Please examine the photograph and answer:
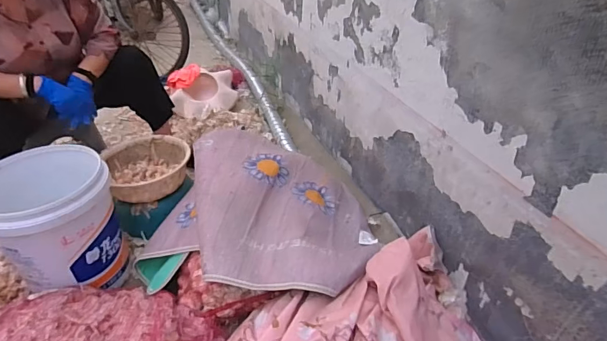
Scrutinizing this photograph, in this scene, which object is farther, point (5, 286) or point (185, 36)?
point (185, 36)

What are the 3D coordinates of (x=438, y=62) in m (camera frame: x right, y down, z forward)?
(0.298, -0.237, 0.910)

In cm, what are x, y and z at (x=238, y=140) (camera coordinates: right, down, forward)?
(-20.6, -9.5, 131.0)

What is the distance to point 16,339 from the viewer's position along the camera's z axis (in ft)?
2.821

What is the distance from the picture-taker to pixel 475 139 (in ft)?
2.796

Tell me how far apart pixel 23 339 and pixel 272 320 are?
52.8 cm

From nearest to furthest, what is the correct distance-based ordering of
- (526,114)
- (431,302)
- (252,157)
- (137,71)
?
(526,114) → (431,302) → (252,157) → (137,71)

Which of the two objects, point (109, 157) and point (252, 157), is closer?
point (252, 157)

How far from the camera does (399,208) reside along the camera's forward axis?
120.9cm

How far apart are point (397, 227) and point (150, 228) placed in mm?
785

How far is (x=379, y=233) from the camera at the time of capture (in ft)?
4.297

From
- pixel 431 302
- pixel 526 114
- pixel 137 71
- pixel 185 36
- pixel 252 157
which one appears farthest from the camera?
pixel 185 36

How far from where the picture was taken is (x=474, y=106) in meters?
0.833

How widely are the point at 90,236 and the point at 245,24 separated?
192.8cm

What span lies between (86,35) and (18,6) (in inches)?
7.80

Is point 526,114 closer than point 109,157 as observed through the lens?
Yes

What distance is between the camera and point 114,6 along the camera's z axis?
2352mm

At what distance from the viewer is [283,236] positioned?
1057 mm

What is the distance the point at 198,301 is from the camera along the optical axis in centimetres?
103.6

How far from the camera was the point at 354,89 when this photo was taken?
1.360 metres

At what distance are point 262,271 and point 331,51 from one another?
2.804ft

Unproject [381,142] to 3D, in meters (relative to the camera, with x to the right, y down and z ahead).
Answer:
(0.239, -0.086, 1.258)

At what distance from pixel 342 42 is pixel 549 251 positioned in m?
0.911
